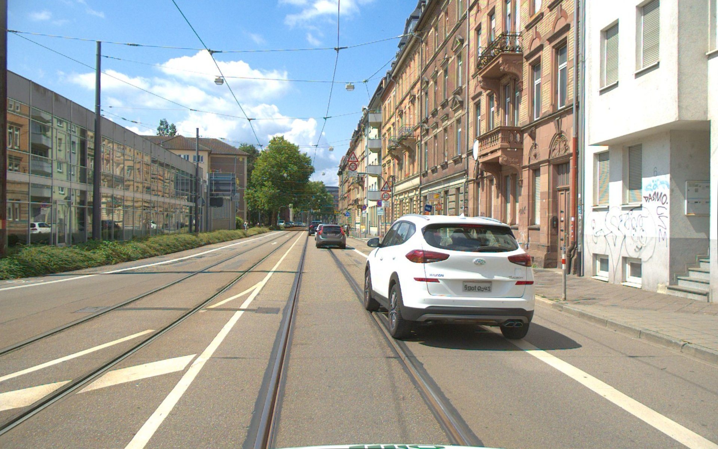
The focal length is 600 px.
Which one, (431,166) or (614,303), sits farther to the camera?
(431,166)

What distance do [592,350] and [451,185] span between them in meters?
26.5

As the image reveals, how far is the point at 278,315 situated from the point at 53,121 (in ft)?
76.1

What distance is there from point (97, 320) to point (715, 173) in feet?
37.5

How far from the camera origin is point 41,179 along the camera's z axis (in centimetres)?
2702

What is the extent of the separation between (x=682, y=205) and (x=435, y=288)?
8650 millimetres

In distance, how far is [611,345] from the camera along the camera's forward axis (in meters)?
8.08

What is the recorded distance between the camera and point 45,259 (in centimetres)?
1797

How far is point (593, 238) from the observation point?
16.9m

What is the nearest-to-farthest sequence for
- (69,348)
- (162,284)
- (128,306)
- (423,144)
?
(69,348) < (128,306) < (162,284) < (423,144)

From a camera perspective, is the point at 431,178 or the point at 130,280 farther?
the point at 431,178

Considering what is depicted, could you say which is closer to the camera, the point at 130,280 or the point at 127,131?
the point at 130,280

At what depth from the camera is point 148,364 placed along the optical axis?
6377 millimetres

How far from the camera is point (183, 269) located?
62.2ft

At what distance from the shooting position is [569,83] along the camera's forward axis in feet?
60.9

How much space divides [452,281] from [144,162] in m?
40.2

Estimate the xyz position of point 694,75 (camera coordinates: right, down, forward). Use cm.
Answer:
(652, -274, 1194)

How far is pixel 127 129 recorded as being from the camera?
39434 mm

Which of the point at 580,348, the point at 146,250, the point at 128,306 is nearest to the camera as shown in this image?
the point at 580,348

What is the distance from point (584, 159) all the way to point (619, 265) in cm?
347

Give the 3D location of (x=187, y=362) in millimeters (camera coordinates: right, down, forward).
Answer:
(-1879, 1430, 6385)

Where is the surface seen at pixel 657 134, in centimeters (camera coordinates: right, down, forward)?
(665, -186, 1373)

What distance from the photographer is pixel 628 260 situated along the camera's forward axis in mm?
15171
